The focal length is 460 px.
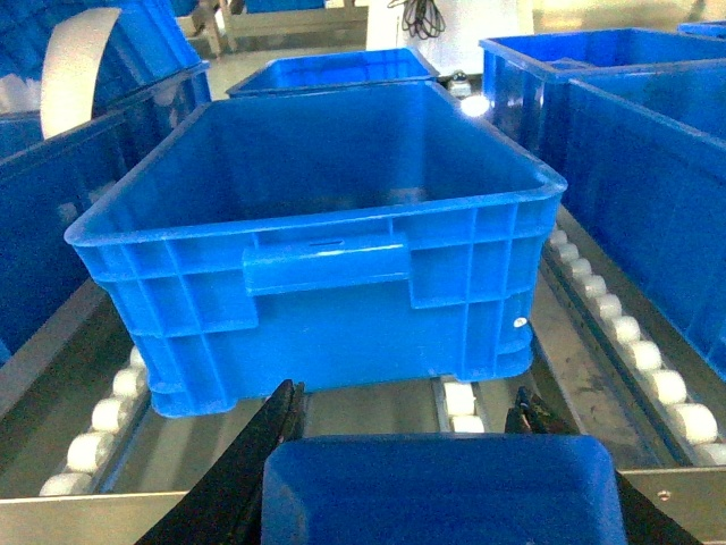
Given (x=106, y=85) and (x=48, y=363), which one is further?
(x=106, y=85)

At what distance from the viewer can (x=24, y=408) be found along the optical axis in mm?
378

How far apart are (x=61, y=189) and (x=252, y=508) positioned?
0.57m

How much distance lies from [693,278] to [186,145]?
1.689 ft

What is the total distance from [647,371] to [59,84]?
0.75 meters

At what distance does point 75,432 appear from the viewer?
381 millimetres

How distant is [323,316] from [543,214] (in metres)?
0.16

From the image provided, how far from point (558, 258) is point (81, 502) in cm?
52.3

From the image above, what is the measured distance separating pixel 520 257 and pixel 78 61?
0.60m

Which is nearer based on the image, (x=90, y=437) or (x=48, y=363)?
(x=90, y=437)

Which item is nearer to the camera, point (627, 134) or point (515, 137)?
point (627, 134)

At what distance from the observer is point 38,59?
65.4cm

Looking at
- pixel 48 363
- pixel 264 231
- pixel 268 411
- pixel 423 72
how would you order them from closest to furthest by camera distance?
1. pixel 268 411
2. pixel 264 231
3. pixel 48 363
4. pixel 423 72

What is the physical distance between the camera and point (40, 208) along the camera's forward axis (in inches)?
18.82

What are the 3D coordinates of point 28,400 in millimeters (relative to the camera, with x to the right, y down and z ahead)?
(-288, 97, 383)

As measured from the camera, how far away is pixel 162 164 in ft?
1.42

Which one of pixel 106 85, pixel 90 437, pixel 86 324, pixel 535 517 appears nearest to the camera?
pixel 535 517

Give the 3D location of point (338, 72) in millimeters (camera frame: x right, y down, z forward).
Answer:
(-75, -478, 1024)

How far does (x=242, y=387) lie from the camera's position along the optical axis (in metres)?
0.36

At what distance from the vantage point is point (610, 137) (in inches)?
20.13

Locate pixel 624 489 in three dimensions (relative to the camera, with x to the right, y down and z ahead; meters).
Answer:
(0.038, 0.031, 0.069)

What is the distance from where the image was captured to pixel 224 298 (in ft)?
1.01

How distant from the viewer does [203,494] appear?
67mm
